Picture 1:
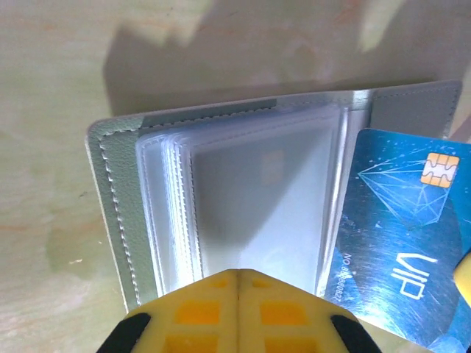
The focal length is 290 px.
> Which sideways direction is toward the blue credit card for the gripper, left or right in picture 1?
Right
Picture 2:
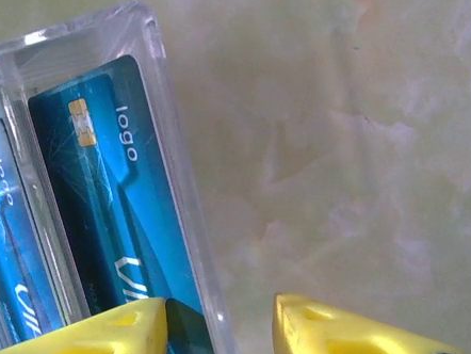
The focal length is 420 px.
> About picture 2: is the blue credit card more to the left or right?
Left
